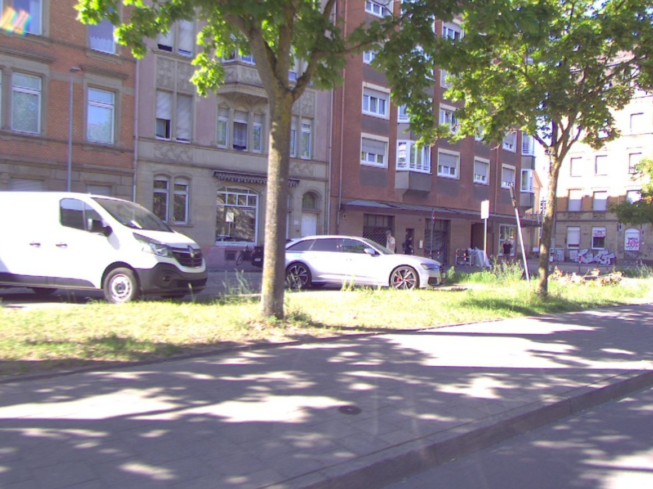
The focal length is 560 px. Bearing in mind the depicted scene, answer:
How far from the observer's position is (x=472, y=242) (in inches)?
1533

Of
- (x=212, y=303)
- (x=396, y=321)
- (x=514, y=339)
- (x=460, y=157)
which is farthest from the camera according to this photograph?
(x=460, y=157)

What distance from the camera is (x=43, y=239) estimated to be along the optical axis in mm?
9911

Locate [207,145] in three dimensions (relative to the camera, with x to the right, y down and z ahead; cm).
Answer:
(-534, -425, 2500)

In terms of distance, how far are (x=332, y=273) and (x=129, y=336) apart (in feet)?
28.3

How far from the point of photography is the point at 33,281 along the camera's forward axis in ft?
32.8

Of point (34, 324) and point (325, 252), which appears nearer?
point (34, 324)

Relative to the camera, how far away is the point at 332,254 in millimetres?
14890

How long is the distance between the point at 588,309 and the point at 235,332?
25.6ft

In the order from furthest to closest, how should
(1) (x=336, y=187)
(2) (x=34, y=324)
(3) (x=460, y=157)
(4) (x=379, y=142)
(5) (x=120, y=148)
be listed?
(3) (x=460, y=157)
(4) (x=379, y=142)
(1) (x=336, y=187)
(5) (x=120, y=148)
(2) (x=34, y=324)

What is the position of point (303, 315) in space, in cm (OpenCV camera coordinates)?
(-31, 95, 776)

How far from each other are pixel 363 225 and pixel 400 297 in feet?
80.0

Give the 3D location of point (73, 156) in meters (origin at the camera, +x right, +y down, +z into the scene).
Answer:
(-9.78, -3.28, 21.59)

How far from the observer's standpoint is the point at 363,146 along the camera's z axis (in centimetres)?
3065

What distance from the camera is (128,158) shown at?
23.0m

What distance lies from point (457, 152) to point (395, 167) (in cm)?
572

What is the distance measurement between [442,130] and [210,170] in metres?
15.1

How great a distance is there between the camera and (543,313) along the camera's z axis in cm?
1030

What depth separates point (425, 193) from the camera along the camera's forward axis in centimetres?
3363

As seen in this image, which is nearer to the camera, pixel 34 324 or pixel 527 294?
pixel 34 324

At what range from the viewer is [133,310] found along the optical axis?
27.8 feet

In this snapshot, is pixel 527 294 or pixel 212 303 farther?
pixel 527 294

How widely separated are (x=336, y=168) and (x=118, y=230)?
2054 centimetres
